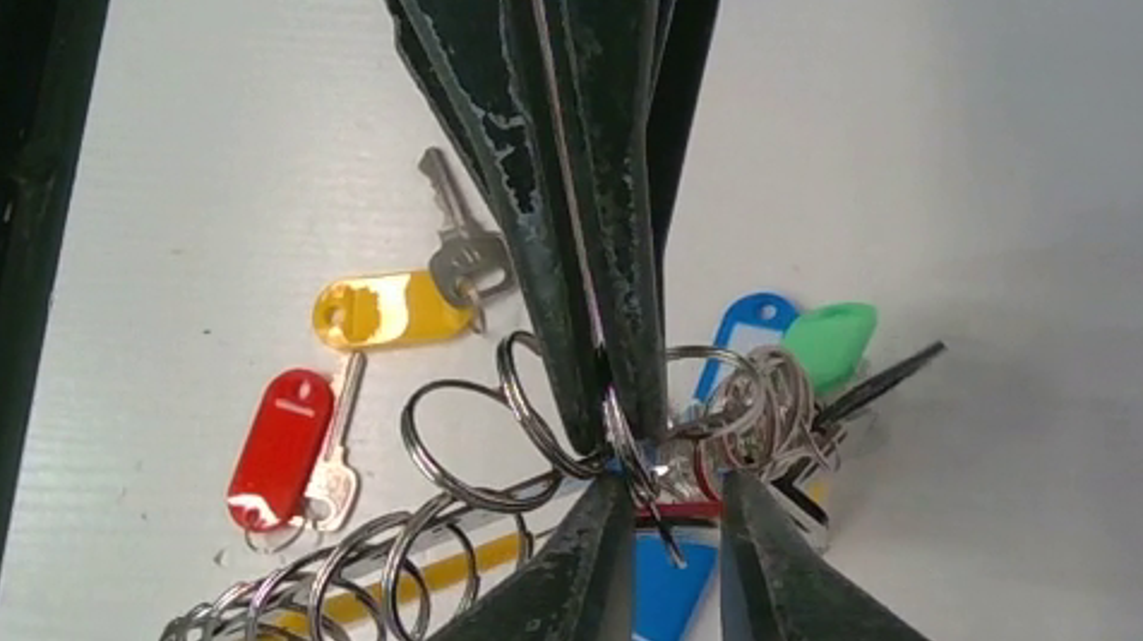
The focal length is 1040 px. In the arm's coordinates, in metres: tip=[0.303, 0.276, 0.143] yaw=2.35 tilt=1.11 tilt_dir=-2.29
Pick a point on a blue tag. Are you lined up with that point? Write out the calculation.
Blue tag: at (668, 582)
Where the gripper would land if it went straight down: (749, 543)
Gap right in the image ~ -0.021 m
Gap up in the image ~ -0.010 m
Image right, in the arm's axes = (cos(yaw), sin(yaw)) = (cos(2.35), sin(2.35)) = (-0.703, 0.711)
Image up, in the arm's axes = (-sin(yaw), cos(yaw)) = (-0.711, -0.703)
Move = gap right * image right + gap up * image up = -0.021 * (-0.703, 0.711) + (-0.010) * (-0.711, -0.703) = (0.022, -0.008) m
New position = tip + move = (0.303, 0.276) + (0.022, -0.008) = (0.325, 0.268) m
Length of the move = sqrt(0.022**2 + (-0.008)**2) = 0.023 m
Lined up (within 0.02 m)? 0.023 >= 0.02, so no
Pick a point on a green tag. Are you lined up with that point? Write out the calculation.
Green tag: at (832, 330)
Where the gripper would land if it went straight down: (749, 543)
Gap right in the image ~ 0.024 m
Gap up in the image ~ 0.057 m
Image right, in the arm's axes = (cos(yaw), sin(yaw)) = (cos(2.35), sin(2.35)) = (-0.703, 0.711)
Image up, in the arm's axes = (-sin(yaw), cos(yaw)) = (-0.711, -0.703)
Move = gap right * image right + gap up * image up = 0.024 * (-0.703, 0.711) + 0.057 * (-0.711, -0.703) = (-0.057, -0.023) m
New position = tip + move = (0.303, 0.276) + (-0.057, -0.023) = (0.246, 0.253) m
Length of the move = sqrt((-0.057)**2 + (-0.023)**2) = 0.061 m
Lined up (within 0.02 m)? 0.061 >= 0.02, so no
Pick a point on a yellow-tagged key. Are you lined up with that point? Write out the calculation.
Yellow-tagged key: at (378, 310)
Where the gripper would land if it went straight down: (749, 543)
Gap right in the image ~ -0.107 m
Gap up in the image ~ 0.068 m
Image right, in the arm's axes = (cos(yaw), sin(yaw)) = (cos(2.35), sin(2.35)) = (-0.703, 0.711)
Image up, in the arm's axes = (-sin(yaw), cos(yaw)) = (-0.711, -0.703)
Move = gap right * image right + gap up * image up = -0.107 * (-0.703, 0.711) + 0.068 * (-0.711, -0.703) = (0.027, -0.124) m
New position = tip + move = (0.303, 0.276) + (0.027, -0.124) = (0.330, 0.152) m
Length of the move = sqrt(0.027**2 + (-0.124)**2) = 0.127 m
Lined up (within 0.02 m)? 0.127 >= 0.02, so no
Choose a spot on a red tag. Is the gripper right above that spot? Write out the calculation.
Red tag: at (294, 414)
Where the gripper would land if it went straight down: (749, 543)
Gap right in the image ~ -0.132 m
Gap up in the image ~ 0.037 m
Image right, in the arm's axes = (cos(yaw), sin(yaw)) = (cos(2.35), sin(2.35)) = (-0.703, 0.711)
Image up, in the arm's axes = (-sin(yaw), cos(yaw)) = (-0.711, -0.703)
Move = gap right * image right + gap up * image up = -0.132 * (-0.703, 0.711) + 0.037 * (-0.711, -0.703) = (0.066, -0.120) m
New position = tip + move = (0.303, 0.276) + (0.066, -0.120) = (0.369, 0.156) m
Length of the move = sqrt(0.066**2 + (-0.120)**2) = 0.137 m
Lined up (within 0.02 m)? 0.137 >= 0.02, so no
